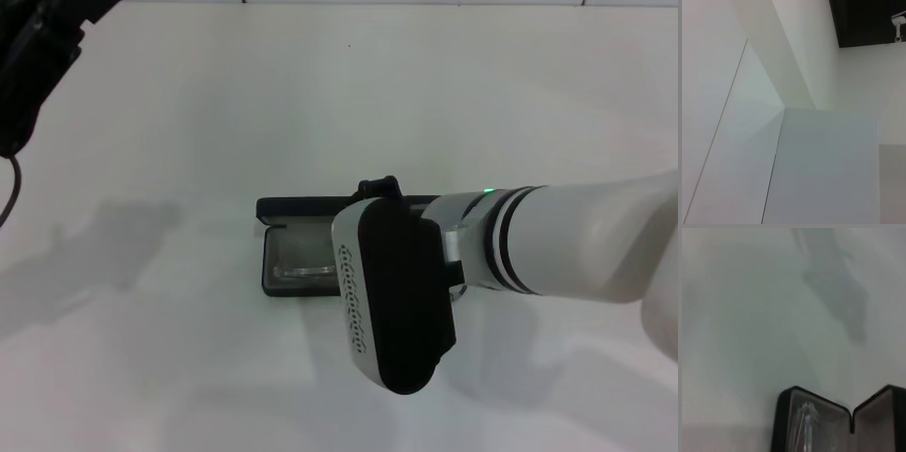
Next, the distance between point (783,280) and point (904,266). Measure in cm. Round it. 23 cm
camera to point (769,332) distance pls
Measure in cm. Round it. 23 cm
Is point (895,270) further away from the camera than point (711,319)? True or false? True
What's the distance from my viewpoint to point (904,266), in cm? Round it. 42 cm
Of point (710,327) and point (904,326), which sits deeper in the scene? Point (904,326)
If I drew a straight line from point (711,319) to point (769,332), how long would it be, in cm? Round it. 5 cm
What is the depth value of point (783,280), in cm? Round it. 26 cm
